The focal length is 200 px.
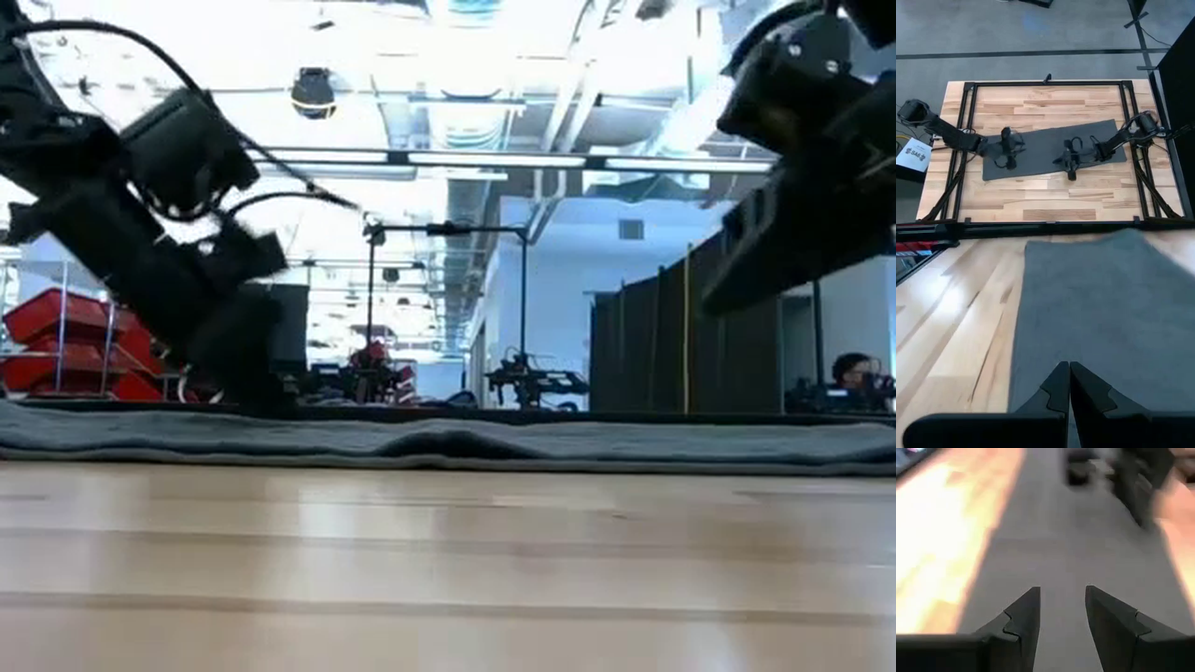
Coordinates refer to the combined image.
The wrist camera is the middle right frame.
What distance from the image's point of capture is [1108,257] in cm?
31.8

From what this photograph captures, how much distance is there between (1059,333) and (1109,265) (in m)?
0.164

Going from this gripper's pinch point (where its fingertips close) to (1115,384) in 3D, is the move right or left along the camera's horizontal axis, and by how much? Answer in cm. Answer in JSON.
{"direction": "right", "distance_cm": 3.9}

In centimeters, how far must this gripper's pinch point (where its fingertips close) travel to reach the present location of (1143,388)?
7.1

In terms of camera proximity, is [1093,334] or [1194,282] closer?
[1093,334]

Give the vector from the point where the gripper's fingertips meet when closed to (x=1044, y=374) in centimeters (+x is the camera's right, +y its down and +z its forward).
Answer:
(-1.5, 1.2, 5.3)

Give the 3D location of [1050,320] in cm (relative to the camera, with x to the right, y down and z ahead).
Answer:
(0.5, -1.6, 21.6)

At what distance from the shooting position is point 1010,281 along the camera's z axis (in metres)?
0.297

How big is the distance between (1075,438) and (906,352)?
0.571 ft

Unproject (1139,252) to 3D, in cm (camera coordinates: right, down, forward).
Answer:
(15.1, -13.5, 32.2)

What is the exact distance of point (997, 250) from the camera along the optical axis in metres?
0.413

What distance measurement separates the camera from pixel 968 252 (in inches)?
16.26

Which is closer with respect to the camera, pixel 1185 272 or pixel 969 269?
pixel 1185 272

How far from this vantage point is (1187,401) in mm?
135

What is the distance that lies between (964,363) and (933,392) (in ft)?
0.110

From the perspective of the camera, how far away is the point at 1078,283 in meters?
0.269

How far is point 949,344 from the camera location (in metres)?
0.200

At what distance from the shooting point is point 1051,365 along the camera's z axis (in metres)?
0.169

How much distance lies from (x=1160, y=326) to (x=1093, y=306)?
7.2 centimetres

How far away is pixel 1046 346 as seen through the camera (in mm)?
186

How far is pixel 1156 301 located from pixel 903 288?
345 millimetres

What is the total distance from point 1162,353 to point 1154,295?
0.095 metres

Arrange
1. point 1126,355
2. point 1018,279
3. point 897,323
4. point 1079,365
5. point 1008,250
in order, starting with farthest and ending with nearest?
point 1008,250
point 1018,279
point 897,323
point 1126,355
point 1079,365

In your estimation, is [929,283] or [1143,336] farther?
[929,283]

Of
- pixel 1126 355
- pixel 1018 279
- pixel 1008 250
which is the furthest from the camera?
pixel 1008 250

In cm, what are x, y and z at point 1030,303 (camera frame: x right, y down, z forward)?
(-1.7, -3.9, 24.4)

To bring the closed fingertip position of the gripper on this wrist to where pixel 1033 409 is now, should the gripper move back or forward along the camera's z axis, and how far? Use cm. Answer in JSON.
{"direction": "back", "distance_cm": 5.0}
